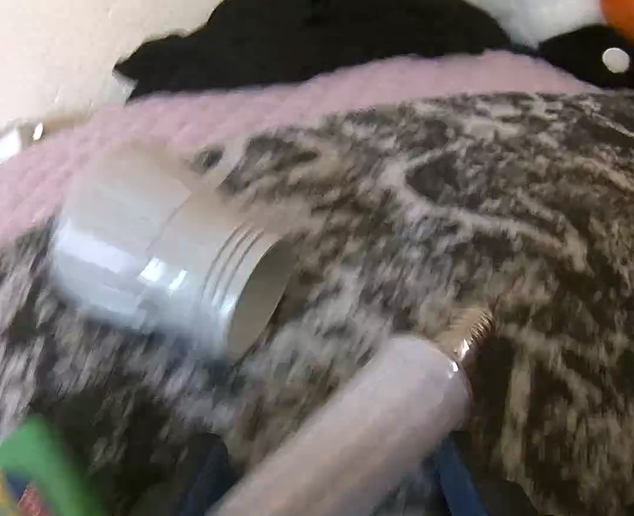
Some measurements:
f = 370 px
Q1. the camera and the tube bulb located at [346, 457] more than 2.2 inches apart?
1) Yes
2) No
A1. 1)

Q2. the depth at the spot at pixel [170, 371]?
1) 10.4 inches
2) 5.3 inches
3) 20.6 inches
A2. 2)

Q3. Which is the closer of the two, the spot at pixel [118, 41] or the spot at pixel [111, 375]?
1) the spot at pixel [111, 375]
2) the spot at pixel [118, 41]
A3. 1)

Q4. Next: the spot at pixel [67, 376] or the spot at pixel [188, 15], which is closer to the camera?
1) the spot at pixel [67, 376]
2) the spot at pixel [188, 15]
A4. 1)

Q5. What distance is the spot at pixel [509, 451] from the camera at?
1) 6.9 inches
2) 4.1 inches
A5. 2)

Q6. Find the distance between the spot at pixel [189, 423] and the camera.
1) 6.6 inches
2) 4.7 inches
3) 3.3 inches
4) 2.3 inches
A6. 2)

